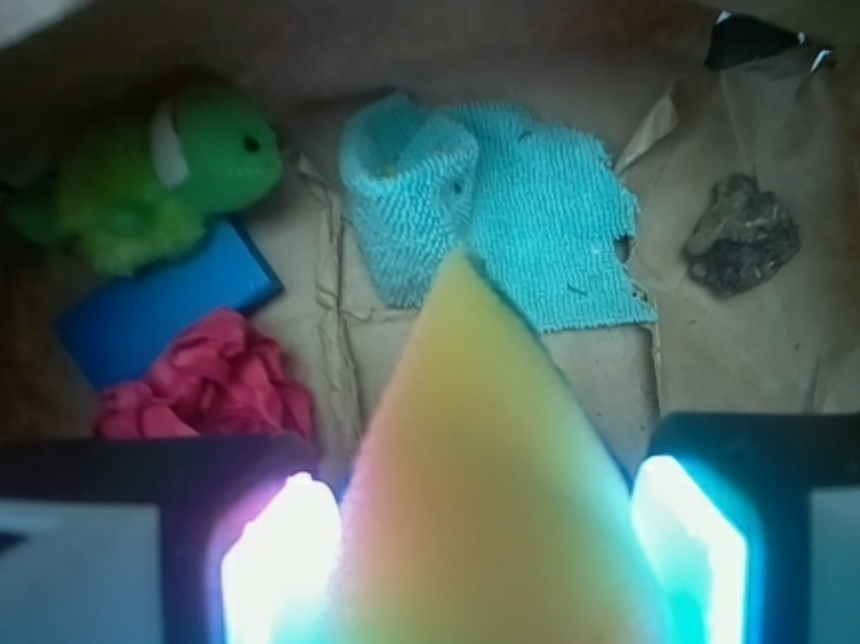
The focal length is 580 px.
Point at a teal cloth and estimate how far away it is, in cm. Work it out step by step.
Position in the image: (491, 181)
Edge pixels: (348, 202), (634, 228)
Span in pixels = sqrt((634 - 348)^2 + (228 - 202)^2) = 287 px
True span ≈ 9.4 cm
Depth = focal length * true span / span in pixels = 580 * 9.4 / 287 = 19.0 cm
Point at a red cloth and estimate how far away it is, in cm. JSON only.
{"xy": [220, 382], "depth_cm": 15.8}
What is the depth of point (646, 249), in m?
0.203
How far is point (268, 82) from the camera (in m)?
0.180
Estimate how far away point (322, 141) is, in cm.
19.7
